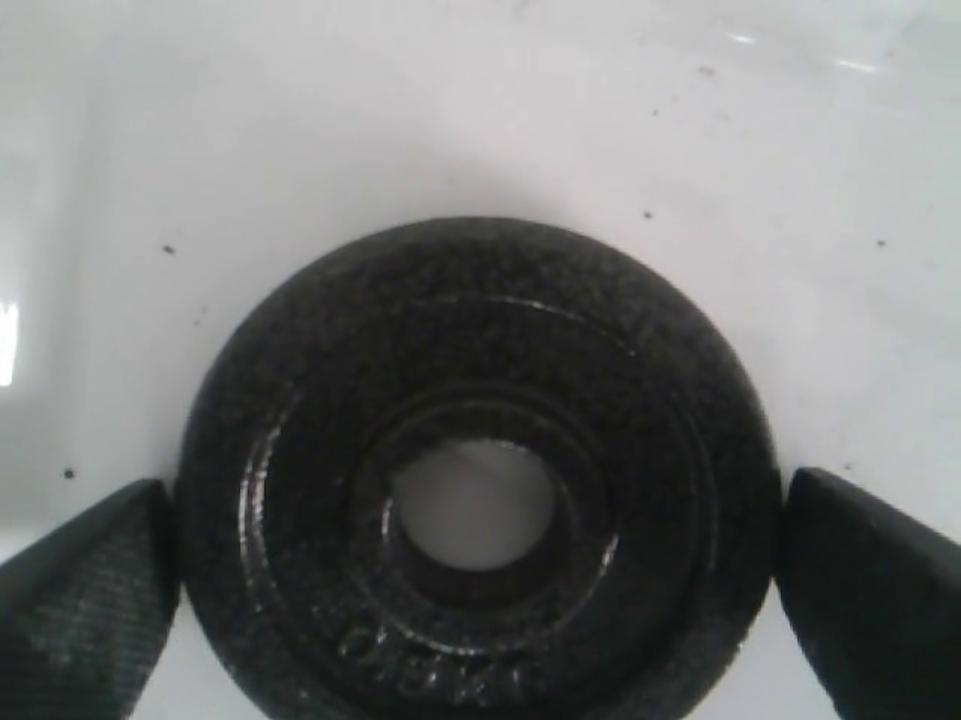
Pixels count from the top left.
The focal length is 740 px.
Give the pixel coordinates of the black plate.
(272,452)
